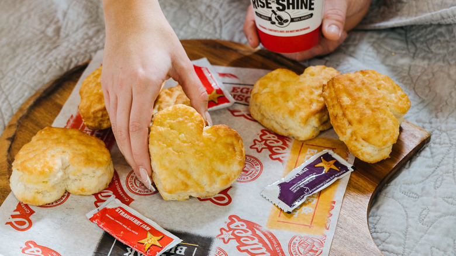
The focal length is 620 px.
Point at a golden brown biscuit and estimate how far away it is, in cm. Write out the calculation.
Location: (59, 166)
Edge pixels: (10, 177), (110, 155)
Apparent size = √((110 - 10)² + (177 - 155)²) = 102 px
Physical size ≈ 8.6 cm
Distance = focal length × physical size / apparent size = 620 × 8.6 / 102 = 52.3 cm
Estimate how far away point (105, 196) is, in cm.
53.5
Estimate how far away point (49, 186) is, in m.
0.52
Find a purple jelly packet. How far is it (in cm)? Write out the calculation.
Location: (307, 180)
Edge pixels: (268, 200), (343, 159)
Apparent size = √((343 - 268)² + (200 - 159)²) = 85 px
Physical size ≈ 7.3 cm
Distance = focal length × physical size / apparent size = 620 × 7.3 / 85 = 53.2 cm
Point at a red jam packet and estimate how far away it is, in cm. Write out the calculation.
Location: (133, 228)
Edge pixels: (94, 209), (172, 246)
Apparent size = √((172 - 94)² + (246 - 209)²) = 86 px
Physical size ≈ 7.1 cm
Distance = focal length × physical size / apparent size = 620 × 7.1 / 86 = 51.2 cm
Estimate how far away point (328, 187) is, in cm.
53.1
